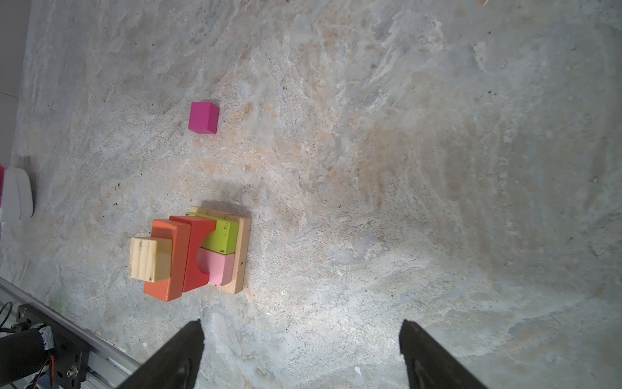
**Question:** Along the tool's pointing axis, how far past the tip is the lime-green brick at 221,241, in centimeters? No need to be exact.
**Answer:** Approx. 12cm.

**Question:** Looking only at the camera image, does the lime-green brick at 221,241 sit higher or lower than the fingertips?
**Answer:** The lime-green brick at 221,241 is higher in the camera image.

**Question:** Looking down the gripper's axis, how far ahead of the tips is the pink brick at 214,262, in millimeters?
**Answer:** 112mm.

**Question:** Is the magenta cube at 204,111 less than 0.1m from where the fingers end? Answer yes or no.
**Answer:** No

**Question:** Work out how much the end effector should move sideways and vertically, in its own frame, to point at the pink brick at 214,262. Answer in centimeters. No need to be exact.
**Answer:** Aligning the claw with the pink brick at 214,262 in gripper coordinates takes 8cm left and 5cm down.

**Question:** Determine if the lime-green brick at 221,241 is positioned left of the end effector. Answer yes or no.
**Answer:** Yes

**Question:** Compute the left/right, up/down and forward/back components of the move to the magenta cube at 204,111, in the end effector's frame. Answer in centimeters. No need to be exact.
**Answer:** Move the gripper 11cm left, 7cm up and 21cm forward.

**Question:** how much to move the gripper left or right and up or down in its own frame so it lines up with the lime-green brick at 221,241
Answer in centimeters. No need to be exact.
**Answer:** Move 8cm left and 4cm down.

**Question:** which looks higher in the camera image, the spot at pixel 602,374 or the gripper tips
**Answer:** In the camera image, the gripper tips appear higher than the spot at pixel 602,374.

